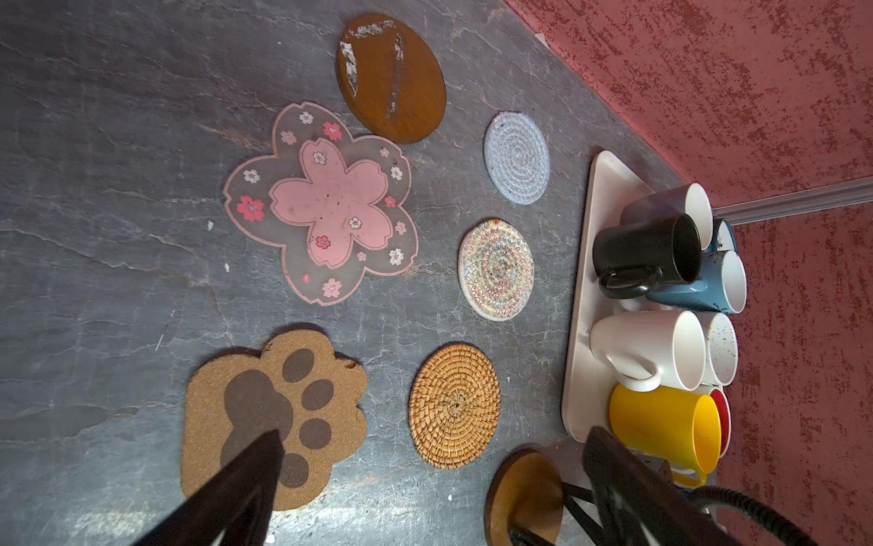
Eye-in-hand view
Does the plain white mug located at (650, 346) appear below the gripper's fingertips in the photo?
no

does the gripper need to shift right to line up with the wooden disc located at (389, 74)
no

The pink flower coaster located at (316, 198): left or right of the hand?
left

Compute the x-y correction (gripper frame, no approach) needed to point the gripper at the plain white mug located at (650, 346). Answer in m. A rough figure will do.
right: 0.24 meters, then down: 0.14 meters

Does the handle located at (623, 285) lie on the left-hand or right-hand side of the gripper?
right

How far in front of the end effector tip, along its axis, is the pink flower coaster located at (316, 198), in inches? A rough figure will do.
7 inches

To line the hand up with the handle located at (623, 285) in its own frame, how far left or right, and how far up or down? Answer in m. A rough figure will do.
right: 0.24 meters, then down: 0.10 meters

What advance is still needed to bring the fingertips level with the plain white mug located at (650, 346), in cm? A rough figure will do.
21 centimeters

